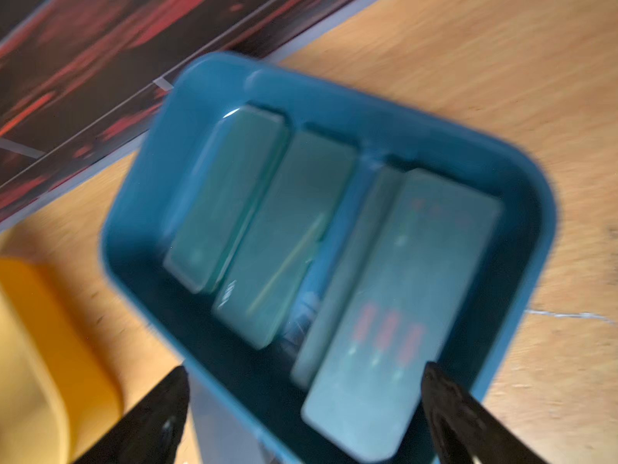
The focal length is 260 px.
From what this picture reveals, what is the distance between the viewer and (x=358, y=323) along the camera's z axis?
7.80 inches

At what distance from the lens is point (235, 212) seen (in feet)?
0.891

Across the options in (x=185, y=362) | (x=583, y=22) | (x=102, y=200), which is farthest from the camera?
(x=102, y=200)

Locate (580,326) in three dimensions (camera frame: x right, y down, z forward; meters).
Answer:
(0.205, 0.067, 0.205)

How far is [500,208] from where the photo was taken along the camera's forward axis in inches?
7.21

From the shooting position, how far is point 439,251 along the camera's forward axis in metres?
0.190

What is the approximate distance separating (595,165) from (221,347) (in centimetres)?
34.6

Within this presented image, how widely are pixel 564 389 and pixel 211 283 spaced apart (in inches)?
12.08

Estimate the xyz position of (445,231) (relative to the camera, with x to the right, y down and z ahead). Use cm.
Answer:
(9.7, -0.1, 19.0)

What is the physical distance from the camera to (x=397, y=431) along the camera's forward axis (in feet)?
0.594

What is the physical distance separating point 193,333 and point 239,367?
0.053 metres

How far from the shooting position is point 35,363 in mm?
260

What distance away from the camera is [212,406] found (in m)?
0.250

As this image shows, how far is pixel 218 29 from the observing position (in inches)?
11.75

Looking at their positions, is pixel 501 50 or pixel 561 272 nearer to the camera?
pixel 561 272

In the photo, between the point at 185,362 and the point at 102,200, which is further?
the point at 102,200

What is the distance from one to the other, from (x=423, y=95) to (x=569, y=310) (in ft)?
0.695
